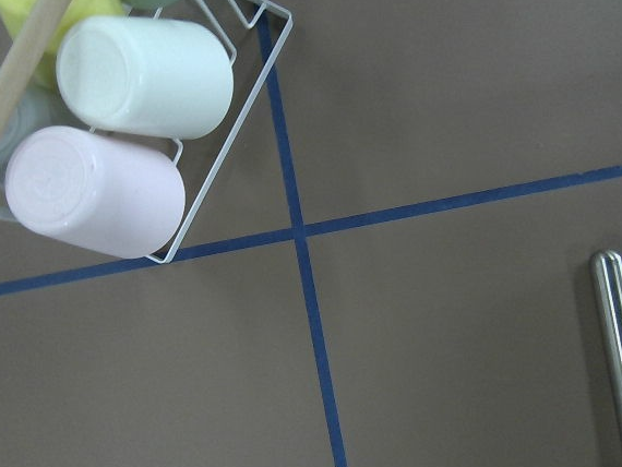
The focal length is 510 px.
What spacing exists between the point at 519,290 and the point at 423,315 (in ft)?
0.26

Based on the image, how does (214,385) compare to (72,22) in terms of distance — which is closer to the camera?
(72,22)

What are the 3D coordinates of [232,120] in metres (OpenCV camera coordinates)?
(-0.065, -0.094, 0.424)

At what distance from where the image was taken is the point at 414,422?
404 mm

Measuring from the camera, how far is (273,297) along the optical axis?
41.6cm

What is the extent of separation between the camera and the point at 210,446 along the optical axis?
412 mm

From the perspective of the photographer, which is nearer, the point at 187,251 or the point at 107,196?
the point at 107,196

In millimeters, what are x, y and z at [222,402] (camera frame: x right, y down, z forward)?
(-72, 138, 414)

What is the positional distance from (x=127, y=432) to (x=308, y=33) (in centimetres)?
36.2

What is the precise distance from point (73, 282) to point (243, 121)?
0.19 metres

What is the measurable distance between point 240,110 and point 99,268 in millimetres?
176

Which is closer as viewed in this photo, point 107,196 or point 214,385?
point 107,196

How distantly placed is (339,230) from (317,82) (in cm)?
12.5

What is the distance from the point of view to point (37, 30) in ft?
0.85

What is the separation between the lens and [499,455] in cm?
39.9

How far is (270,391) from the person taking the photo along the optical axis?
412 mm

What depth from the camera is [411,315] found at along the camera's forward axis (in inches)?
16.11

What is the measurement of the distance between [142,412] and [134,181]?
22.1cm

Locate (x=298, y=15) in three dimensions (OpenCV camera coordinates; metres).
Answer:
(-0.010, -0.182, 0.427)

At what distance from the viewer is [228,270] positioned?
1.376ft

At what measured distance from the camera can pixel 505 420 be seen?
0.40 metres
